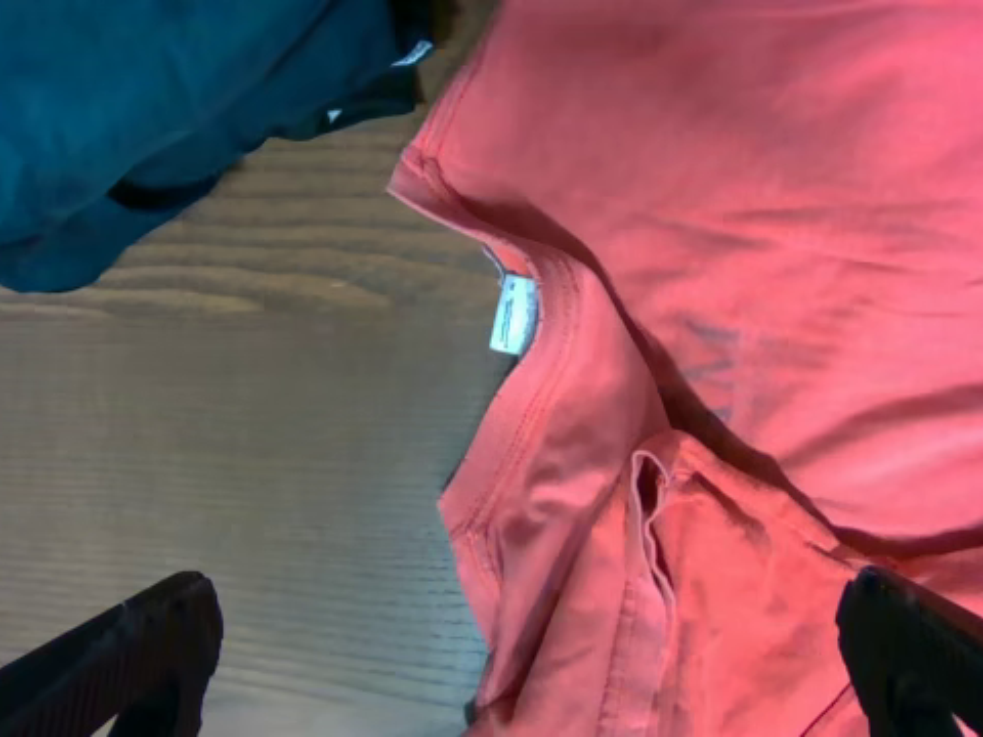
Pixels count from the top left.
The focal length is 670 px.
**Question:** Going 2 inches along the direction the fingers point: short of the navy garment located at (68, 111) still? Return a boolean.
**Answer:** true

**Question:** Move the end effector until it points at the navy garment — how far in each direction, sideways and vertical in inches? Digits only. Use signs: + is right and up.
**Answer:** (-5.0, 2.2)

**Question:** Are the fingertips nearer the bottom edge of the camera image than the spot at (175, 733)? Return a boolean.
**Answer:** false

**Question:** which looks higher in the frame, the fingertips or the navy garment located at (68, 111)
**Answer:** the navy garment located at (68, 111)

